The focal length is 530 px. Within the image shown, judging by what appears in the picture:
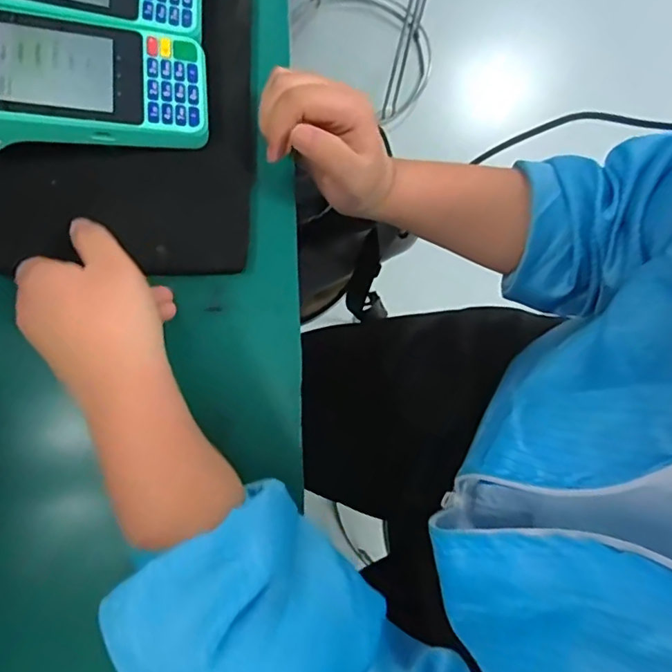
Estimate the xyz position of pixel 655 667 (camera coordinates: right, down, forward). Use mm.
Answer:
(107, 111, 193)

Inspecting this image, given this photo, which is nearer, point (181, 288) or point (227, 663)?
point (227, 663)

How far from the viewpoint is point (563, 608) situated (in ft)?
0.743

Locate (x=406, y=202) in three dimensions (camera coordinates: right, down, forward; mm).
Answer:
(49, -95, 381)

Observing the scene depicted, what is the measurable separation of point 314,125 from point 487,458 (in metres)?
0.211

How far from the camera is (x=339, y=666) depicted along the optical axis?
0.224 meters

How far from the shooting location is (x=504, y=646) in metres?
0.245

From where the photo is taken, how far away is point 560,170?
0.398m

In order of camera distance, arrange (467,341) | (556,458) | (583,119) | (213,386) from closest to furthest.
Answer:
1. (556,458)
2. (213,386)
3. (583,119)
4. (467,341)

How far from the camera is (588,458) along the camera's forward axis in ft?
0.774

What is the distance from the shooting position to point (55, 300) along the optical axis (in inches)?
10.37

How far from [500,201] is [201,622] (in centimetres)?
32.7

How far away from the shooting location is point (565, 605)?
226 millimetres

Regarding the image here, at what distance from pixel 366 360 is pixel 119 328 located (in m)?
0.299

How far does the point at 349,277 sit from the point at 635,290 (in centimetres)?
40.5

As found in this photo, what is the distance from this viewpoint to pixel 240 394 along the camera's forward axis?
1.108ft

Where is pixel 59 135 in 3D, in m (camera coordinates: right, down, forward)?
(-0.173, -0.125, 0.315)

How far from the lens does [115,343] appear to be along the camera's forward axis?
0.857 ft

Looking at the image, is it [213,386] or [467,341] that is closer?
[213,386]

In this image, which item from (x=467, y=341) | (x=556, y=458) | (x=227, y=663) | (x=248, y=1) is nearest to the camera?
(x=227, y=663)

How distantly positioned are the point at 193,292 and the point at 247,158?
9.6 cm

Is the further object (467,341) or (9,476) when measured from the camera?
(467,341)

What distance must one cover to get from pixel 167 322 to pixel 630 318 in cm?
25.9
